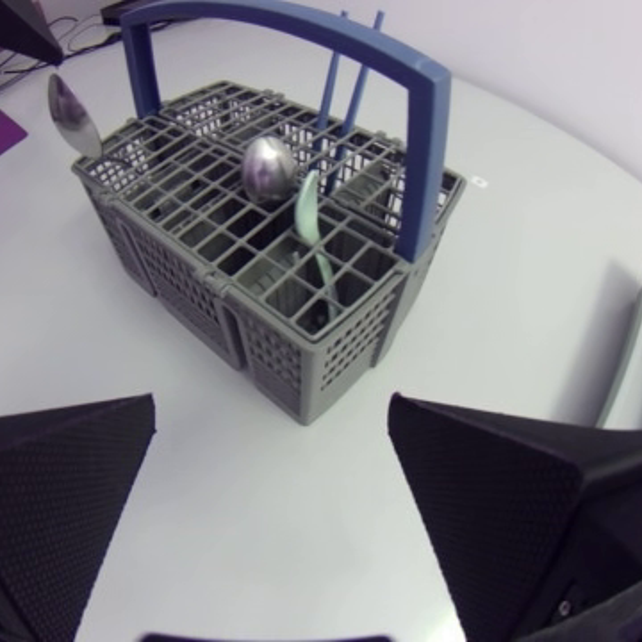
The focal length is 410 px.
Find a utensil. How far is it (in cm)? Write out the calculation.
Location: (266, 163)
Endpoints: (243, 172), (296, 164)
Apparent size = √((296 − 243)² + (172 − 164)²) = 54 px
Real size ≈ 2.7 cm
Depth = focal length × real size / apparent size = 410 × 2.7 / 54 = 20.5 cm
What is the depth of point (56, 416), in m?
0.07
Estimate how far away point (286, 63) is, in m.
0.59
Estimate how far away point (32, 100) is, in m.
0.62
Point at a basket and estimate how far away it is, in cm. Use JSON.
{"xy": [211, 248], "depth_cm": 19.6}
